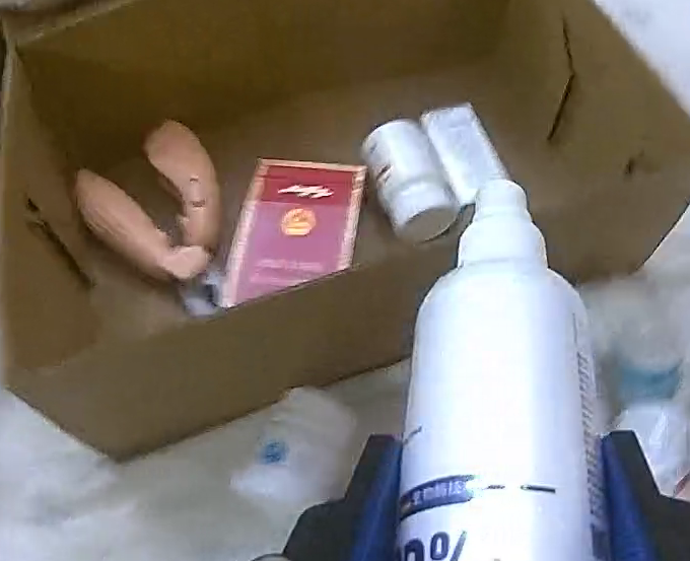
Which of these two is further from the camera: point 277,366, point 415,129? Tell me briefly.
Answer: Point 415,129, by depth.
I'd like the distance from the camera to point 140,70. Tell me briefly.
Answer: Looks like 11.7 inches.
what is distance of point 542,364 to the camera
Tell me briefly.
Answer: About 4.3 inches from the camera.
